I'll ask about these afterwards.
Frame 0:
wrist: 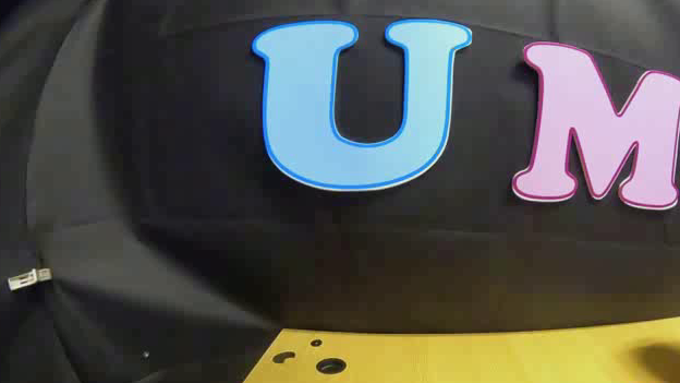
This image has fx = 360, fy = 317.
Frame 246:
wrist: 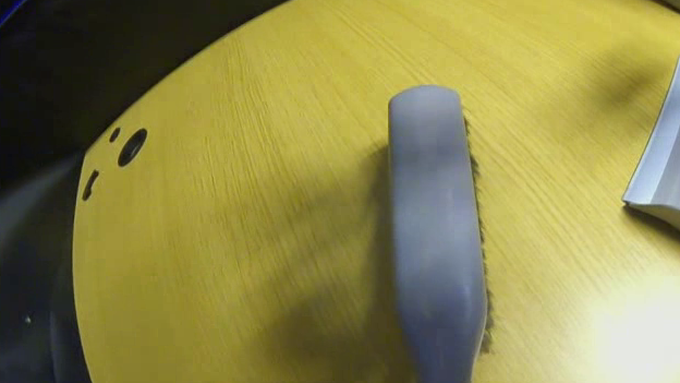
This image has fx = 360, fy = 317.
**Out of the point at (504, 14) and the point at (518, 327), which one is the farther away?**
The point at (504, 14).

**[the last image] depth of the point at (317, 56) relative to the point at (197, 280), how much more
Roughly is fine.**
7 cm.

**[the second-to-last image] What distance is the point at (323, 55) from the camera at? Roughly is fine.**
50 cm.

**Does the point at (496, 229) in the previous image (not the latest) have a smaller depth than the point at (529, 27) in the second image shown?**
No.

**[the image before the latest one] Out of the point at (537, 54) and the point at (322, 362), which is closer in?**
The point at (537, 54).

